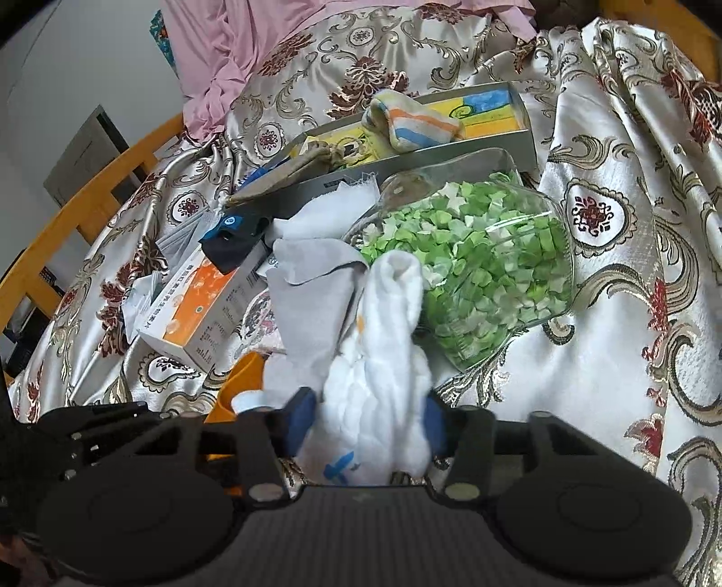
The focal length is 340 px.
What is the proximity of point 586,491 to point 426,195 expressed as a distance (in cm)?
21.3

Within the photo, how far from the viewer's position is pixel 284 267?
7.90 inches

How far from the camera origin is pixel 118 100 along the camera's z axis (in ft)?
3.189

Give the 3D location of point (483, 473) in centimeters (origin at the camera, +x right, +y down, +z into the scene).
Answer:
(2.4, 3.3, 6.1)

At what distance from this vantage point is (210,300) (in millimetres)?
256

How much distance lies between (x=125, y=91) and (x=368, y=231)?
1605 millimetres

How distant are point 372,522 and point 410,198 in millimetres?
219

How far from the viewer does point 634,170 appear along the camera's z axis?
0.588 feet

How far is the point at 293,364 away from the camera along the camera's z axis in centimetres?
17.1

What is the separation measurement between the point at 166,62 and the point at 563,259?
152.4 cm

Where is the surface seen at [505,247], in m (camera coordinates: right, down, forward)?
(0.069, -0.033, 0.154)

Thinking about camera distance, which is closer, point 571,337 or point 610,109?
point 571,337

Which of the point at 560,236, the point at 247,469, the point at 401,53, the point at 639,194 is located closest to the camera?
the point at 247,469

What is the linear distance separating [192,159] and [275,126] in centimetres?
18.2

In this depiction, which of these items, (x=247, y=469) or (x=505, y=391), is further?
(x=505, y=391)

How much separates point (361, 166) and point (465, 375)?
0.198m

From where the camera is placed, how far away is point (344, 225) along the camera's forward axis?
0.846ft

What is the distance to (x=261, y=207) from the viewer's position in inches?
13.05

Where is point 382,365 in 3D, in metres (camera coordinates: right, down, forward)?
(0.006, 0.019, 0.124)

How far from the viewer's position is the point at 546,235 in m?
0.148

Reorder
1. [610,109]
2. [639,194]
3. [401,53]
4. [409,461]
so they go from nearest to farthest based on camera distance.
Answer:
[409,461]
[639,194]
[610,109]
[401,53]

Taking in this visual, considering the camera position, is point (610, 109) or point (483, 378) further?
point (610, 109)

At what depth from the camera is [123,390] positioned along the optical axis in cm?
21.7
